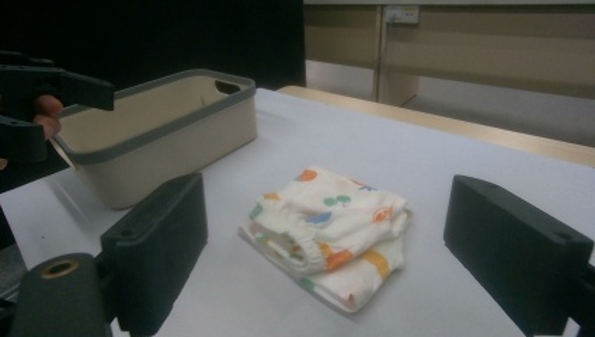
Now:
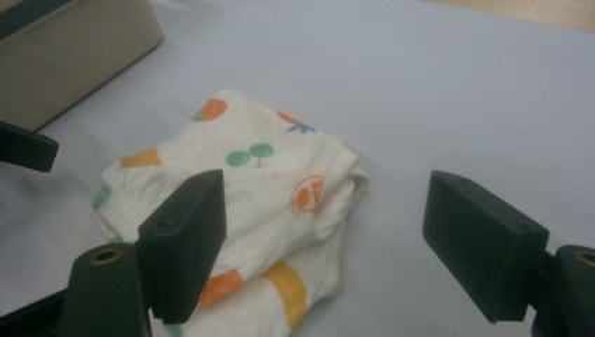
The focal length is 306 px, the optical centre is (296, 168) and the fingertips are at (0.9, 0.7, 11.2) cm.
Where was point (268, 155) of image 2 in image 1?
[349, 201]
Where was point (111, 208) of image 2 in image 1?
[264, 217]
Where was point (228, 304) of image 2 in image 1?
[342, 270]
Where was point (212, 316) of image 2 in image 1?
[334, 275]
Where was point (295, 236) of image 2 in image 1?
[381, 232]
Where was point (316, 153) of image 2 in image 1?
[381, 199]
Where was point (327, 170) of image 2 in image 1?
[392, 205]
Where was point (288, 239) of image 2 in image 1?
[376, 234]
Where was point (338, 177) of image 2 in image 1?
[399, 208]
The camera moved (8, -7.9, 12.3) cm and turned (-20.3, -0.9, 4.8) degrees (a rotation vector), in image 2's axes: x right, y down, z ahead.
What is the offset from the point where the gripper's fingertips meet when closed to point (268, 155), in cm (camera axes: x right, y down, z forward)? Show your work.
Match in image 1: (349, 201)
Lens distortion: small
With the camera's turn undone = (349, 201) rotated by (20.3, 0.9, -4.8) degrees = (354, 86)
Parallax in x = 354 - 268 = 86 px
Pixels from centre = 354 - 296 = 58 px
Depth = (focal length * move right - pixels from centre * move ahead) / parallax = (306 * 8 - 58 * 12.3) / 86 = (2448 - 713.4) / 86 = 1734.6 / 86 = 20.2 cm
Right of the camera = (x - centre x) * depth / focal length = (268 - 296) * 20.2 / 306 = -1.8 cm
Down from the camera = (y - centre y) * depth / focal length = (155 - 168) * 20.2 / 306 = -0.9 cm
From the fingertips = (right, down, depth) - fingertips = (-1.8, -0.9, 20.2) - (0.9, 0.7, 11.2) = (-2.7, -1.6, 9.0) cm
Between the fingers? no
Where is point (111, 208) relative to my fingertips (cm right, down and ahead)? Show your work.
Match in image 1: (264, 217)
Lens distortion: small
With the camera's turn undone = (264, 217) rotated by (20.3, 0.9, -4.8) degrees = (268, 110)
Parallax in x = 268 - 111 = 157 px
Pixels from centre = 268 - 296 = -28 px
Depth = (focal length * move right - pixels from centre * move ahead) / parallax = (306 * 8 - (-28) * 12.3) / 157 = (2448 - (-344.4)) / 157 = 2792.4 / 157 = 17.8 cm
Right of the camera ~ -10.9 cm
Down from the camera ~ 2.4 cm
From the fingertips = (right, down, depth) - fingertips = (-10.9, 2.4, 17.8) - (0.9, 0.7, 11.2) = (-11.8, 1.7, 6.6) cm
Between the fingers? no
